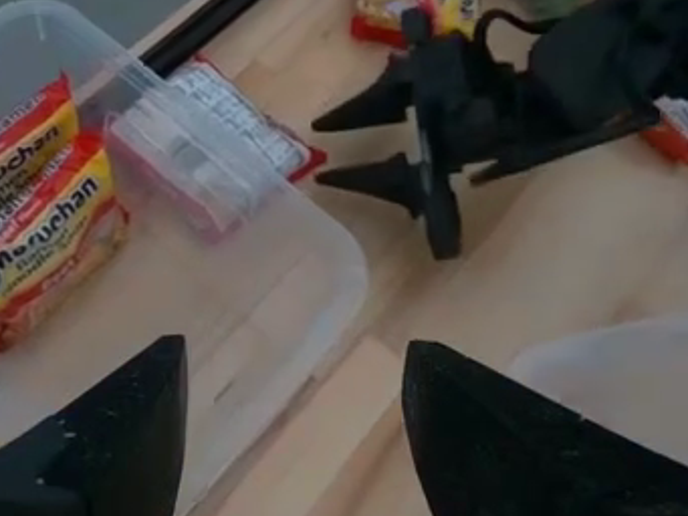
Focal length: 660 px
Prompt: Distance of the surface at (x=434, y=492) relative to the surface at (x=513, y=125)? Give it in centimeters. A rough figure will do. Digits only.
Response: 36

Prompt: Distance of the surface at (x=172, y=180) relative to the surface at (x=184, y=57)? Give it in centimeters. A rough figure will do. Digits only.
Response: 13

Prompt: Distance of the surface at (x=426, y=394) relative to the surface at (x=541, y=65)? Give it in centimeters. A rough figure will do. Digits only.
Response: 33

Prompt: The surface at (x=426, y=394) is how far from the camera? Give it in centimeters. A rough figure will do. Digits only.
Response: 10

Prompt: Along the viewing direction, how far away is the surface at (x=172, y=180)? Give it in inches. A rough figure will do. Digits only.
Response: 18

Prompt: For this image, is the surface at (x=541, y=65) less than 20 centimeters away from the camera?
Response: nope

